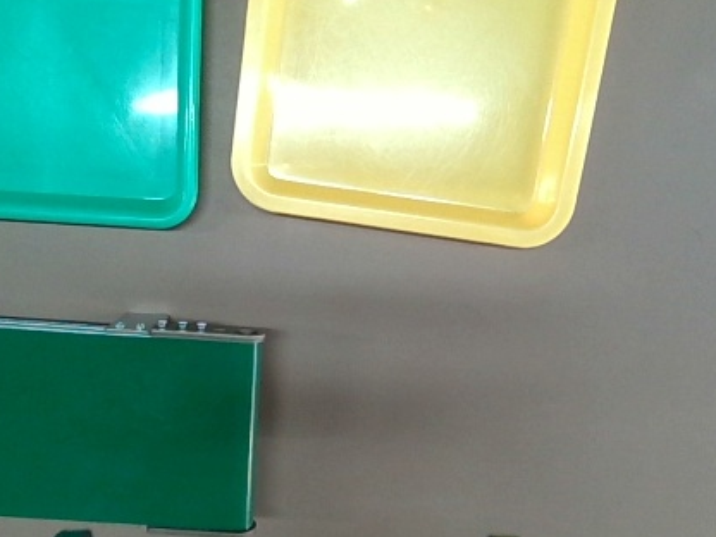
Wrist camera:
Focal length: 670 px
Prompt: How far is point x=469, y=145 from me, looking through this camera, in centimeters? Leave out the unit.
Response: 53.7

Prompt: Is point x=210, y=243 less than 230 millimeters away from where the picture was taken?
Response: nope

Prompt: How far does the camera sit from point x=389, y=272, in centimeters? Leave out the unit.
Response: 54.8

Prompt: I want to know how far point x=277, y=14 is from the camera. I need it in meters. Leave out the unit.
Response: 0.512

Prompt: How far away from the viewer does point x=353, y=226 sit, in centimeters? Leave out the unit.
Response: 54.2

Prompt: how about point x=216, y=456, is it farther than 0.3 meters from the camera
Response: yep

